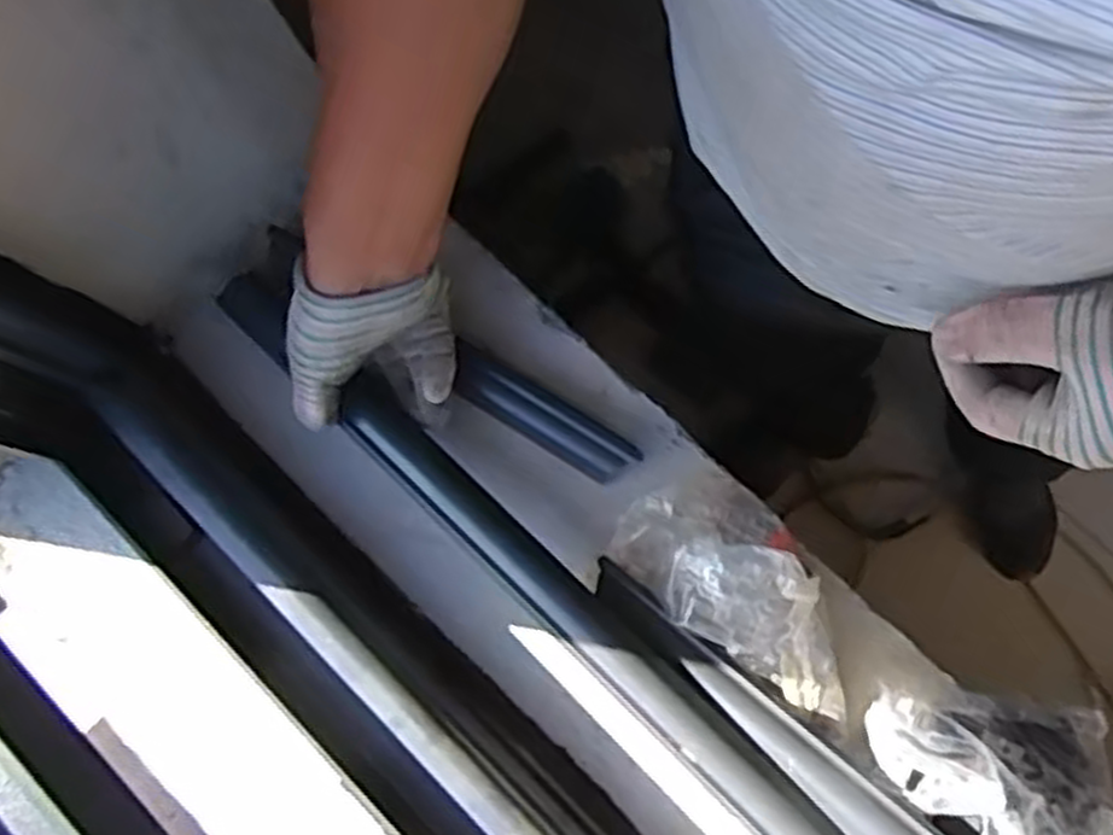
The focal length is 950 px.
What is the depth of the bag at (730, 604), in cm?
56.9
